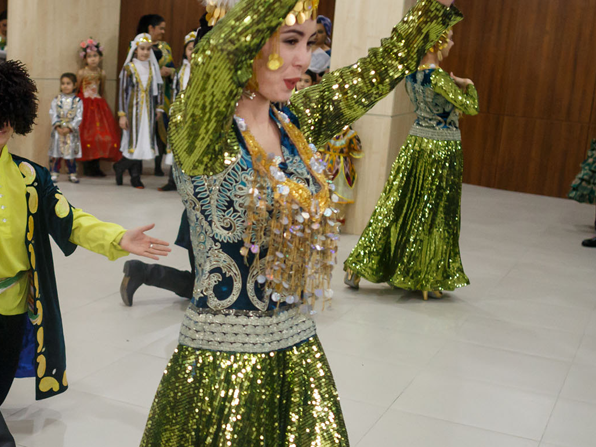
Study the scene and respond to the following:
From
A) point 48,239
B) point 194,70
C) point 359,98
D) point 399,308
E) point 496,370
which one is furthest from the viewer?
point 399,308

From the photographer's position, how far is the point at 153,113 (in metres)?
9.80

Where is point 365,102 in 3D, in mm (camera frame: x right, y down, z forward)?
(136, -253, 2143)

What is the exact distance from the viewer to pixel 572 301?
6.44 metres

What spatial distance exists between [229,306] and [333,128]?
502mm

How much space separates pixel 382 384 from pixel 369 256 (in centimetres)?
162

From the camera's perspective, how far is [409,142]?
5926mm

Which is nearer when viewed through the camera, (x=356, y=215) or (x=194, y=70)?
(x=194, y=70)

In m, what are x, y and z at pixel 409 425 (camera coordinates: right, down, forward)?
(0.44, 0.81, 4.06)

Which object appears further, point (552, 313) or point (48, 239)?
point (552, 313)

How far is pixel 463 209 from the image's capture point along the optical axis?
985 centimetres

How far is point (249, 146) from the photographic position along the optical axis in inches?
72.1

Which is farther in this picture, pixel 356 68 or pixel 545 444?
pixel 545 444

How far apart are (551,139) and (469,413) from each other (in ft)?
24.2

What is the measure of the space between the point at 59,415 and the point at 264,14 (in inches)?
101

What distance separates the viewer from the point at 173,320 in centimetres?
531

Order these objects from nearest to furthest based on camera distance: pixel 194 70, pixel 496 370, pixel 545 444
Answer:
pixel 194 70
pixel 545 444
pixel 496 370

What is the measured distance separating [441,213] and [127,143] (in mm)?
4582

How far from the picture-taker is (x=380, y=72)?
2.14 m

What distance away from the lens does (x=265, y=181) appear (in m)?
1.83

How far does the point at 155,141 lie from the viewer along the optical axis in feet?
32.5

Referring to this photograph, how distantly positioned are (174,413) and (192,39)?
6.48m

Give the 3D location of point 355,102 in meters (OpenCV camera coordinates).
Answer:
(0.12, -0.25, 2.13)
